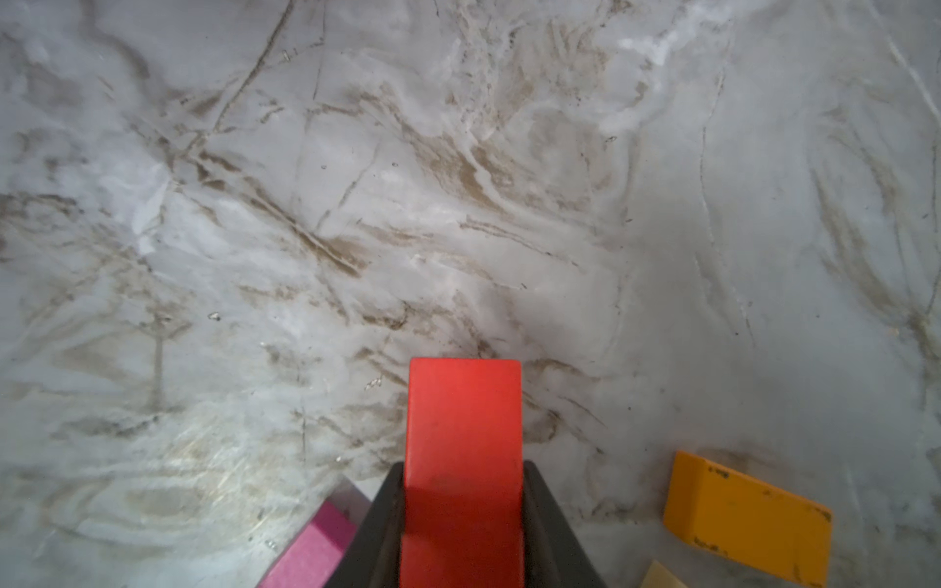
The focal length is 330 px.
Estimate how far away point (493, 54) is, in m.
0.156
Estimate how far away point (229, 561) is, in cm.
11.4
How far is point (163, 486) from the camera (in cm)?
11.5
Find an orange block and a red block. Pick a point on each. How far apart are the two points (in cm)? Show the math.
Orange block: pixel (730, 515), depth ≈ 12.4 cm
Red block: pixel (462, 537), depth ≈ 7.9 cm
Offset across the image ≈ 10.3 cm
Depth offset = 12.4 − 7.9 = 4.5 cm
Total distance = √(offset across the image² + depth offset²) = √(10.3² + 4.5²) = 11.2 cm
